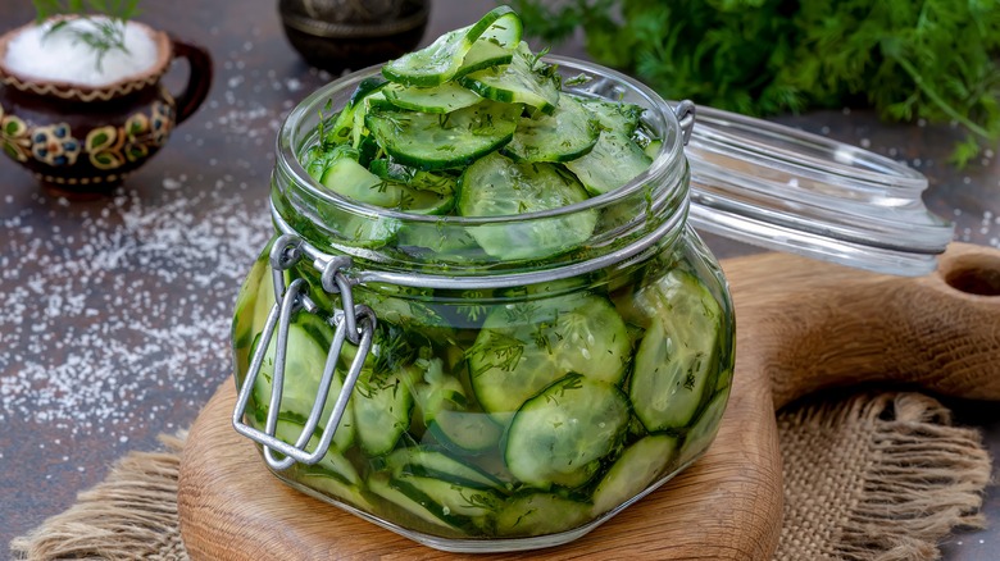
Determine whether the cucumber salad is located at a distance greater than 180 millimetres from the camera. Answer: yes
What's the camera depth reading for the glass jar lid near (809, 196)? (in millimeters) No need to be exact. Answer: around 572 millimetres
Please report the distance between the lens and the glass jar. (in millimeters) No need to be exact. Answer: around 448 millimetres
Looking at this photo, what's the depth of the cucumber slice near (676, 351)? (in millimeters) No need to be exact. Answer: around 469 millimetres
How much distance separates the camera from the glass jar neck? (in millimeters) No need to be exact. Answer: around 441 millimetres
